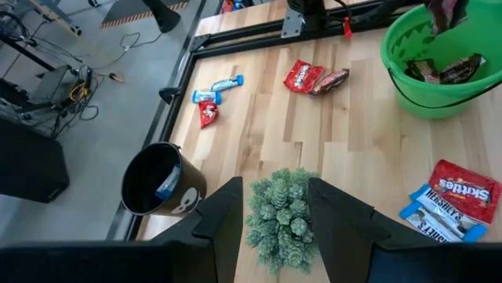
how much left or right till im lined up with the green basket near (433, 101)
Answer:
For the green basket: 24 centimeters to the right.
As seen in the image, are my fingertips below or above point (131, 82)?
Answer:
In the image, the fingertips are below point (131, 82).
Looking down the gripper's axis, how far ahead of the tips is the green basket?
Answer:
About 25 centimeters, forward only.
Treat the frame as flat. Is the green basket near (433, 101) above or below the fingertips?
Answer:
In the frame, the green basket near (433, 101) is above the fingertips.
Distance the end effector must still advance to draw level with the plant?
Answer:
18 centimeters forward.
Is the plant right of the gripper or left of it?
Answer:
The plant? right.
